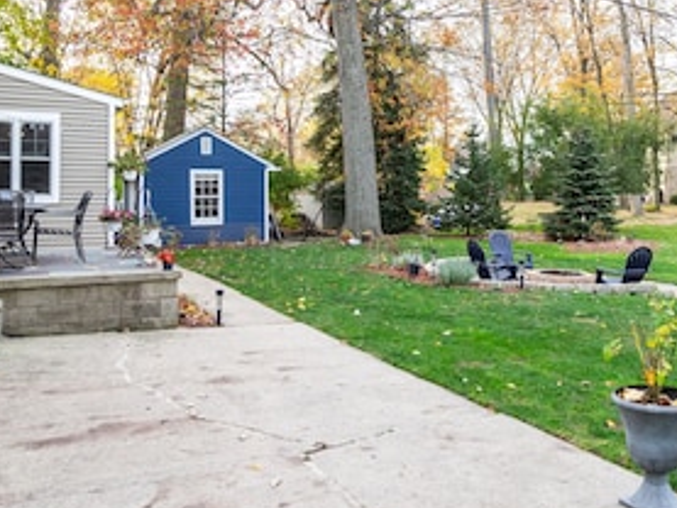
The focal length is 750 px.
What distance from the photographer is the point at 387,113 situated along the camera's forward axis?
66.2ft

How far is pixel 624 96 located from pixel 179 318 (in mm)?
24711

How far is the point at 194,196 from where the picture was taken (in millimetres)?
18316

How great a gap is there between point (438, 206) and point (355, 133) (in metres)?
5.04

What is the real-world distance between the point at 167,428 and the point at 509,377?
2619 millimetres

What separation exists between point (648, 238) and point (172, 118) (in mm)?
12972

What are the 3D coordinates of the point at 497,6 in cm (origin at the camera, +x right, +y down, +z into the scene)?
(512, -799, 2342)

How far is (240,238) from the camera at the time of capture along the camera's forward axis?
1879cm

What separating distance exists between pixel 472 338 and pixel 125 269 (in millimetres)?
3679

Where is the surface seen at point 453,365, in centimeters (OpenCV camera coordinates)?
(94, 89, 616)

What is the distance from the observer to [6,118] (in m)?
11.7

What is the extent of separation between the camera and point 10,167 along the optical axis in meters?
11.8

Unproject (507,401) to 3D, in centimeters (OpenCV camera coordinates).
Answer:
(115, 99, 515)

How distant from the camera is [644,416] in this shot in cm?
326

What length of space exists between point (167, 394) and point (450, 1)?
16131mm

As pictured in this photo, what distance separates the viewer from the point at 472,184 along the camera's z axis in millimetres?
19099

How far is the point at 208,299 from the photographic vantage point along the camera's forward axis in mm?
9610

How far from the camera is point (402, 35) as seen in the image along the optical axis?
20.0m
